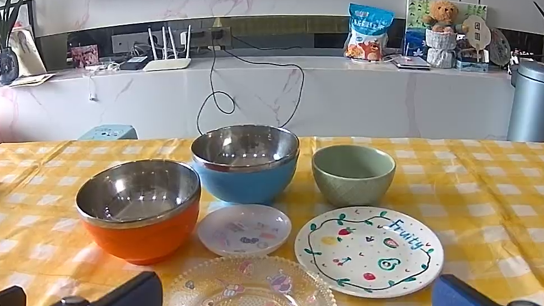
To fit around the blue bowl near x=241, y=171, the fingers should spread eleven centimetres.
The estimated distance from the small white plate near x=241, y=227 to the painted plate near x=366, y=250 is thirteen centimetres.
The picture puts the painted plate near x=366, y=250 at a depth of thirty-nine centimetres.
